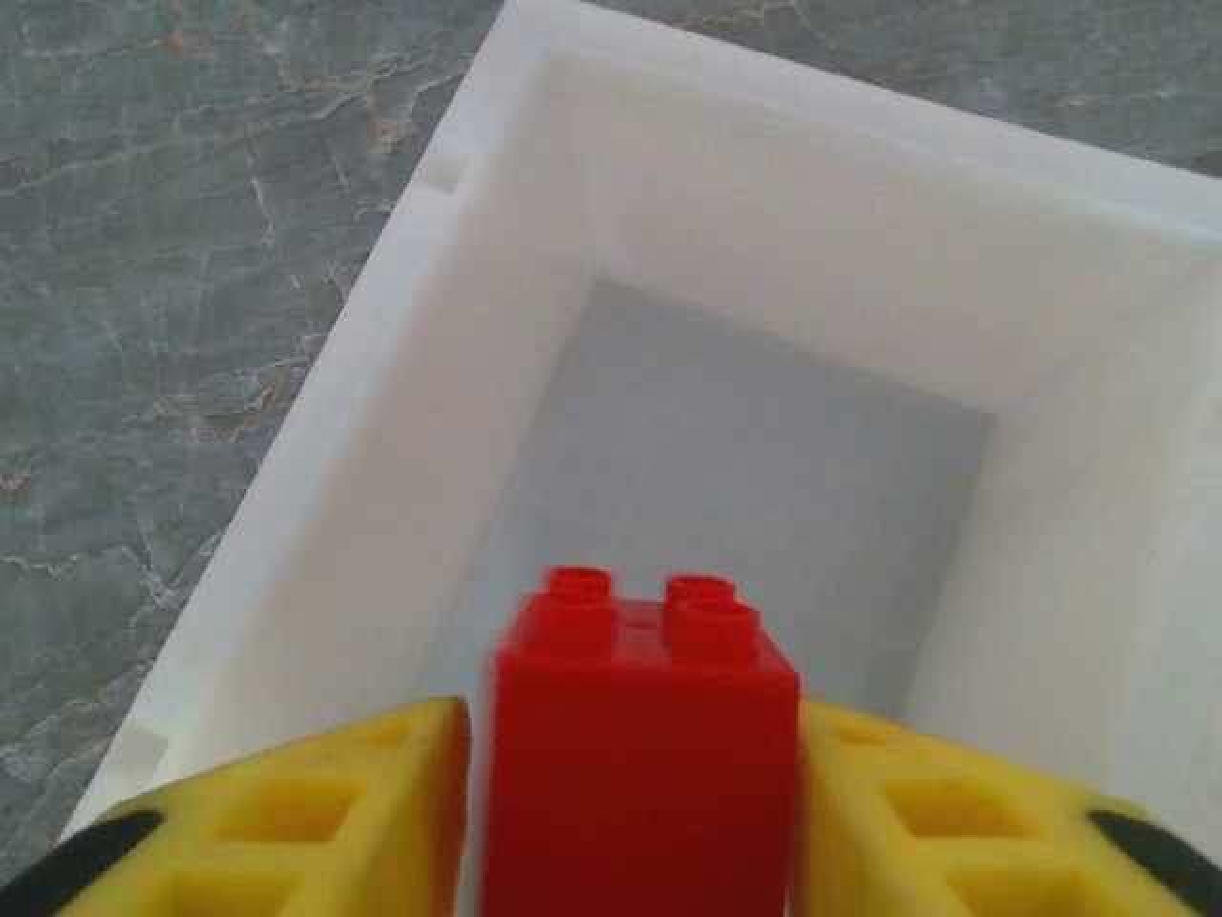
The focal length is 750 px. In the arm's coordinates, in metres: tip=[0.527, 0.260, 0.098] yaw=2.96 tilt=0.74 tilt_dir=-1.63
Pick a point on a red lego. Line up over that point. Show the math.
Red lego: at (640, 755)
Spot straight below the gripper: (621, 733)
Offset right in the image ≈ 0.004 m
Offset up in the image ≈ 0.000 m
Image right, in the arm's axes = (cos(yaw), sin(yaw)) = (cos(2.96), sin(2.96)) = (-0.984, 0.181)
Image up, in the arm's axes = (-sin(yaw), cos(yaw)) = (-0.181, -0.984)
Move = offset right × image right + offset up × image up = 0.004 × (-0.984, 0.181) + 0.000 × (-0.181, -0.984) = (-0.004, 0.001) m
New position = tip + move = (0.527, 0.260) + (-0.004, 0.001) = (0.523, 0.261) m
Distance to move = √((-0.004)² + 0.001²) = 0.004 m
Lined up before the move (within 0.02 m)? 0.004 < 0.02, so yes
